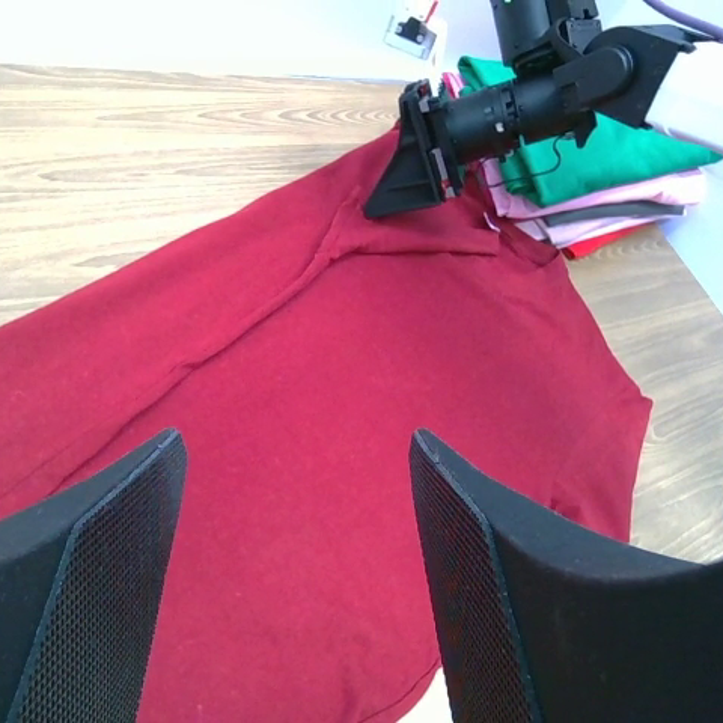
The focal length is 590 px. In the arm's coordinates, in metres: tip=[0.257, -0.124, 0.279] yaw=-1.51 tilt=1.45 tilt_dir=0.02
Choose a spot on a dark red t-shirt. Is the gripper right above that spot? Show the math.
Dark red t-shirt: at (286, 363)
Where the gripper would land: (166, 619)
Gap right in the picture ≈ 0.070 m
Gap up in the picture ≈ 0.196 m
Picture right, in the arm's axes = (cos(yaw), sin(yaw)) = (cos(-1.51), sin(-1.51)) = (0.061, -0.998)
Picture up, in the arm's axes = (-sin(yaw), cos(yaw)) = (0.998, 0.061)
Move = gap right × picture right + gap up × picture up = 0.070 × (0.061, -0.998) + 0.196 × (0.998, 0.061) = (0.200, -0.058) m
New position = tip + move = (0.257, -0.124) + (0.200, -0.058) = (0.457, -0.182) m
Distance to move = √(0.200² + (-0.058)²) = 0.208 m
Lined up (within 0.02 m)? 0.208 ≥ 0.02, so no
